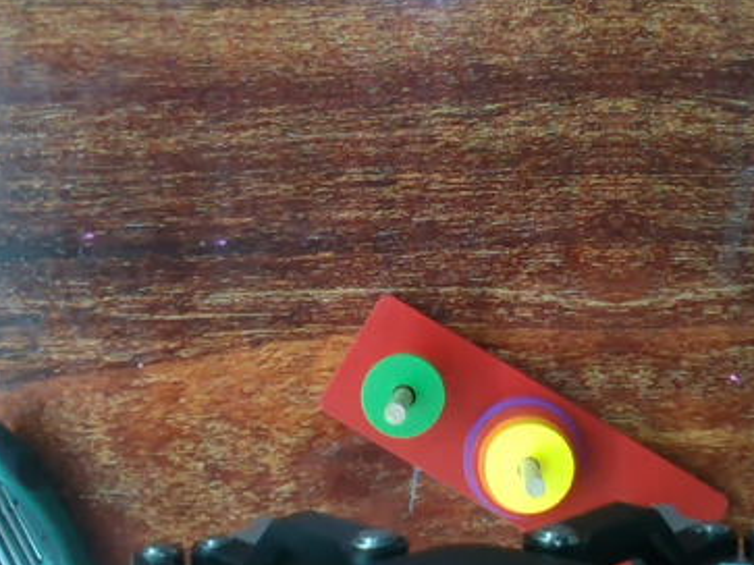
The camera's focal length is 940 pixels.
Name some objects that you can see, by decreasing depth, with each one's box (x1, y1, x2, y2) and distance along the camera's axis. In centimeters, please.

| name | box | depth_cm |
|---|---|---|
| red wooden peg board | [320, 297, 727, 532] | 40.8 |
| yellow ring | [482, 420, 575, 515] | 37.7 |
| green ring | [361, 353, 447, 438] | 37.3 |

